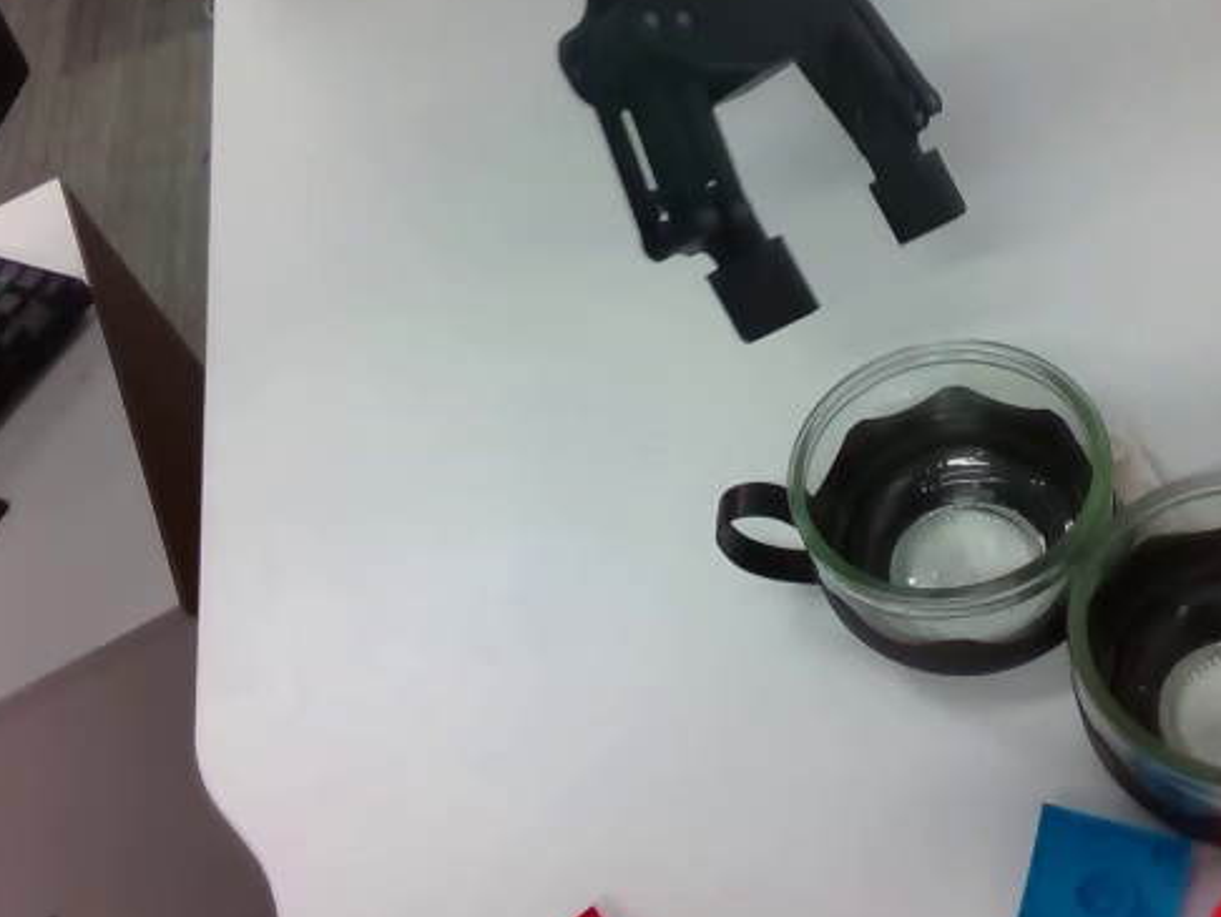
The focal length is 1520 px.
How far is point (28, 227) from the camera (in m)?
0.940
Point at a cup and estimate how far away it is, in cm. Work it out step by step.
Position in the image: (945, 496)
Edges: (853, 633), (1022, 353)
Size in pixels = sqrt((1022 - 853)^2 + (633 - 353)^2) = 327 px
True size ≈ 8.1 cm
Distance = focal length * true size / size in pixels = 1520 * 8.1 / 327 = 37.7 cm
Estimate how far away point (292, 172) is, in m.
0.569
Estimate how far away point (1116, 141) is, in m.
0.467
